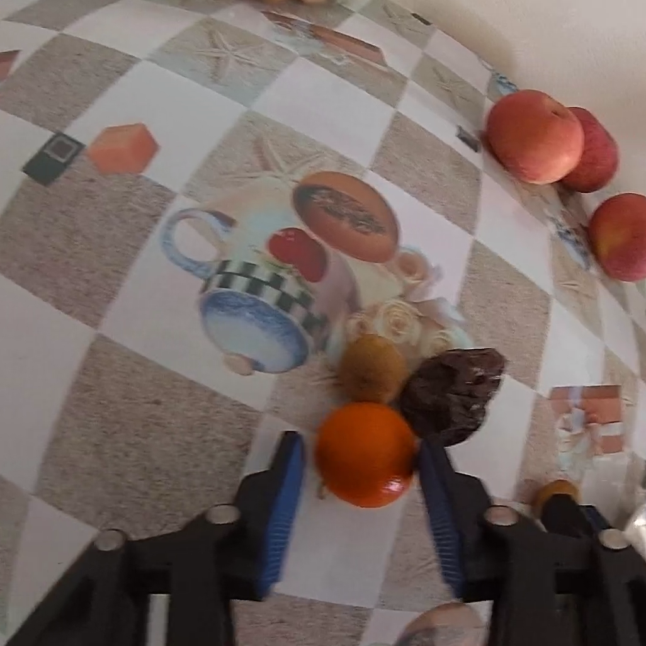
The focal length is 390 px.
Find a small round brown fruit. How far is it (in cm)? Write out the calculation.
Position in the image: (373, 373)
Edge pixels: (351, 343), (391, 399)
Size in pixels = √((391 − 351)² + (399 − 343)²) = 69 px
Real size ≈ 2.4 cm
Distance = focal length × real size ÷ size in pixels = 390 × 2.4 ÷ 69 = 13.6 cm
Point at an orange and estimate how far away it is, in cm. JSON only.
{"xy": [366, 449], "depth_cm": 11.3}
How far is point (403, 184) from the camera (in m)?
0.18
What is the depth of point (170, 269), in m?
0.12
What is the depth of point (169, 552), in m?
0.07
